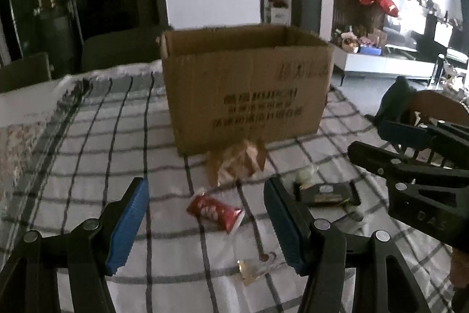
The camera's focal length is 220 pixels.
Which side of the small red packet at (214, 210), left or right in the image, would need padding to protect it from a sideways knock against the dark flat pack?

right

If a vertical line swept across the image from left to right, which would it hit last: the dark flat pack or the small red packet at (214, 210)?

the dark flat pack

